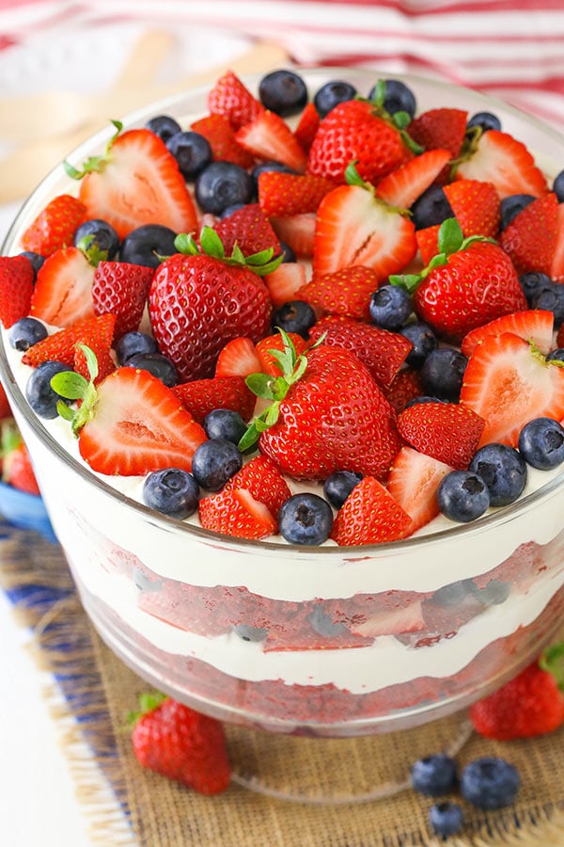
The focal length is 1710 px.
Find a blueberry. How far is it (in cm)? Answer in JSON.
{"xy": [500, 472], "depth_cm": 45.3}
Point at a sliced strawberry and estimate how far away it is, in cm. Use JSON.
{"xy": [133, 436], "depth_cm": 46.5}
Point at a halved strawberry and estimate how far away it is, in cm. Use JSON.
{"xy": [136, 185], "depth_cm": 53.9}
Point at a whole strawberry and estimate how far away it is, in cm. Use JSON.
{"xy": [324, 416], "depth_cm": 45.5}
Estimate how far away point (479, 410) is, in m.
0.475
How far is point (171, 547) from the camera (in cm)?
45.4
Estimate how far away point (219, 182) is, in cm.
54.2
